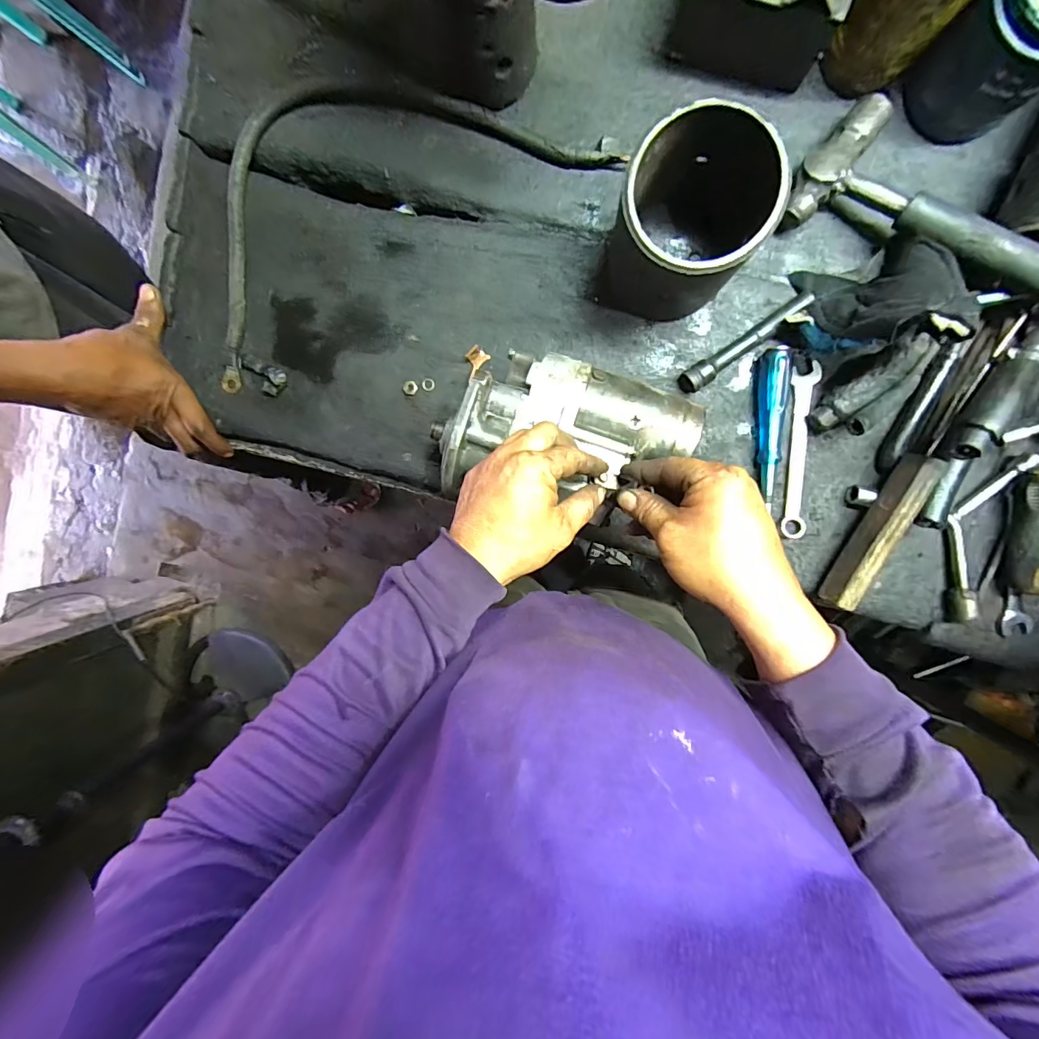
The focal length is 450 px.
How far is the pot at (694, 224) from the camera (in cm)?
36.8
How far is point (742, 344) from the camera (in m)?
0.411
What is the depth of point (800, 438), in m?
0.426
